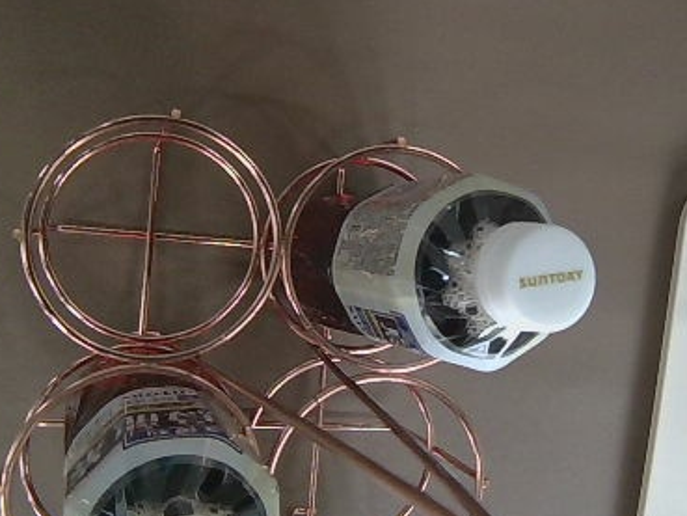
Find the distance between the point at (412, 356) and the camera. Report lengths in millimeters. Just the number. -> 454
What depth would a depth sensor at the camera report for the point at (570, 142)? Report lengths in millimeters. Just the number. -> 457
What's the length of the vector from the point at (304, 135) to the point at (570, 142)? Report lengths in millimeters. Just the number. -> 144
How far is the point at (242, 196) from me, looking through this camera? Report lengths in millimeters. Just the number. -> 428
